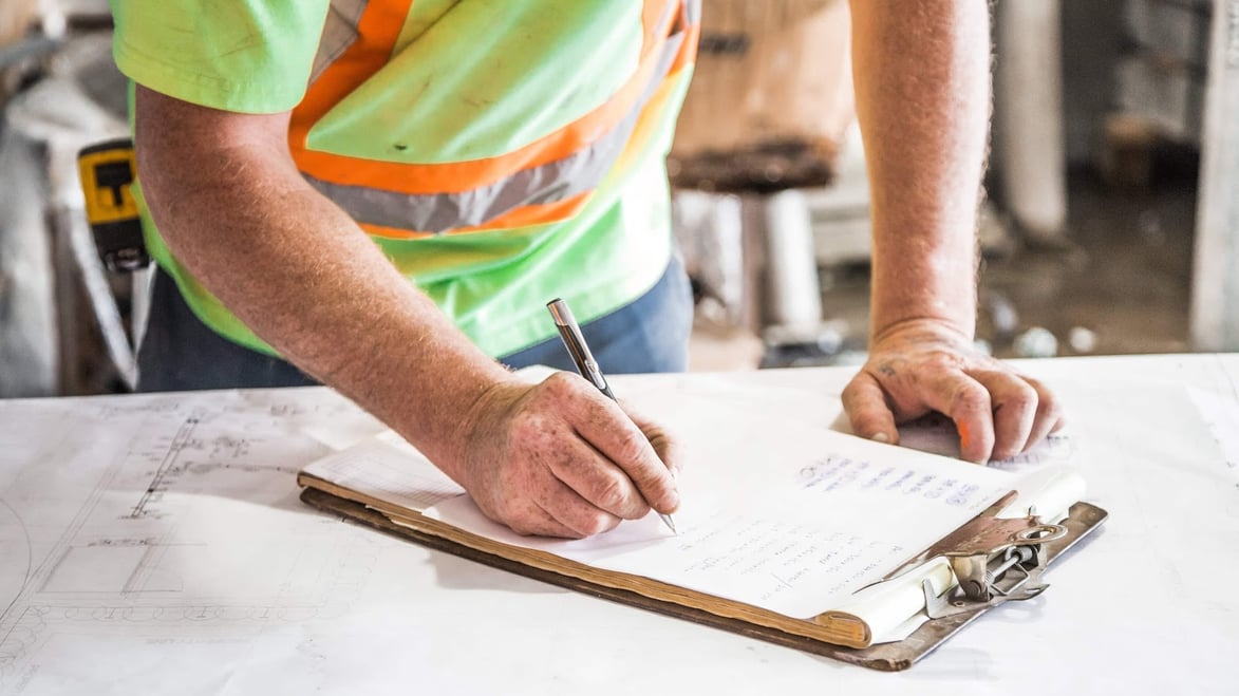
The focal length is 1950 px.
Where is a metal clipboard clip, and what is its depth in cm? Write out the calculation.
Position in the image: (989, 561)
Edge pixels: (924, 594), (1062, 525)
Size in the image = sqrt((1062 - 924)^2 + (594 - 525)^2) = 154 px
Real size ≈ 7.0 cm
Depth = focal length * real size / size in the image = 1950 * 7.0 / 154 = 88.6 cm
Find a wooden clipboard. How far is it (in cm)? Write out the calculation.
Position in the image: (852, 655)
Edge pixels: (301, 494), (1075, 544)
Size in the image = sqrt((1075 - 301)^2 + (544 - 494)^2) = 776 px
Real size ≈ 35.1 cm
Depth = focal length * real size / size in the image = 1950 * 35.1 / 776 = 88.2 cm
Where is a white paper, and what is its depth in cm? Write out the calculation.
Position in the image: (744, 507)
Edge pixels: (313, 472), (1007, 492)
Size in the image = sqrt((1007 - 313)^2 + (492 - 472)^2) = 694 px
Real size ≈ 34.3 cm
Depth = focal length * real size / size in the image = 1950 * 34.3 / 694 = 96.4 cm
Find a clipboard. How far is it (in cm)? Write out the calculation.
Position in the image: (870, 657)
Edge pixels: (306, 502), (1044, 588)
Size in the image = sqrt((1044 - 306)^2 + (588 - 502)^2) = 743 px
Real size ≈ 33.8 cm
Depth = focal length * real size / size in the image = 1950 * 33.8 / 743 = 88.7 cm
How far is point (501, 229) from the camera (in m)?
1.21
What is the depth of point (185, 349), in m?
1.28
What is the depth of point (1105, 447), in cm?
104.8
